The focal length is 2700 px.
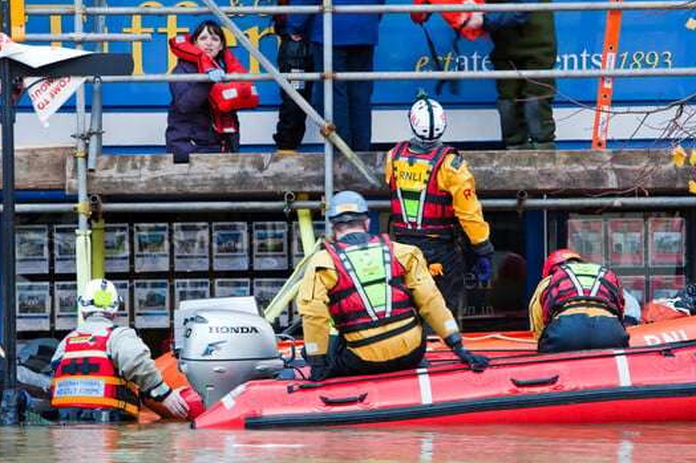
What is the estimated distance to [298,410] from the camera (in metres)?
15.7

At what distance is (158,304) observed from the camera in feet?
76.2

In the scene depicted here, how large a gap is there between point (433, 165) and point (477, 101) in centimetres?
430

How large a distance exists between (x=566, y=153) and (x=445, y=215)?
1269 millimetres

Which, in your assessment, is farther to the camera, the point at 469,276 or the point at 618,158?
the point at 469,276

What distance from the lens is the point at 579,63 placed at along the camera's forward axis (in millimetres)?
22484

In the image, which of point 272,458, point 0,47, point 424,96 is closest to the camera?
point 272,458

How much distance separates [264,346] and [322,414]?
1870 mm

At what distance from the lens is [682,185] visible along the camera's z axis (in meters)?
19.6

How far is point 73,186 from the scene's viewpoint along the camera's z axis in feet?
65.0

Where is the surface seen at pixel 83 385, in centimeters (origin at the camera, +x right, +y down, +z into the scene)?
(-168, 97, 1706)

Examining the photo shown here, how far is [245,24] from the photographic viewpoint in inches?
901

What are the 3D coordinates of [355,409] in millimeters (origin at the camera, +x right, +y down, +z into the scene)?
(43, 1036, 15707)

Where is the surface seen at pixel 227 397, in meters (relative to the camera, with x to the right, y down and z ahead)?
(-0.72, 0.99, 16.13)

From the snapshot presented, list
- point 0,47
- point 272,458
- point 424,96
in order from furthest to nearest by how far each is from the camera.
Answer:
point 424,96
point 0,47
point 272,458

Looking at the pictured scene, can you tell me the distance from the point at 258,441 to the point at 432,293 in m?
2.81

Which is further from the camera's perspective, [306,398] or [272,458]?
[306,398]

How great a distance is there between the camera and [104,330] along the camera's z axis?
56.9ft

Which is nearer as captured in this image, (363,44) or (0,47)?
(0,47)

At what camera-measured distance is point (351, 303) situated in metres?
15.9

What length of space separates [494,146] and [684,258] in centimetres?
185

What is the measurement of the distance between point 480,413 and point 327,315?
1.07 metres

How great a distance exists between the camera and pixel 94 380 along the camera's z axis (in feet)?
56.1
